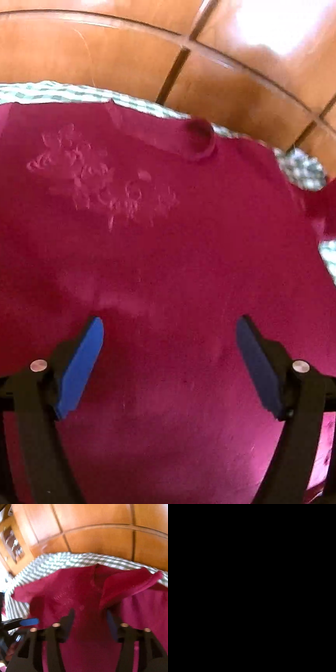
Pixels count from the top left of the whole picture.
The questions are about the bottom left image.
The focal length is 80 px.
sensor-to-checked cloth located at (64, 561) distance - 40 centimetres
sensor-to-surface at (41, 631) distance - 7 centimetres
sensor-to-surface at (91, 582) distance - 21 centimetres
sensor-to-surface at (141, 595) distance - 16 centimetres
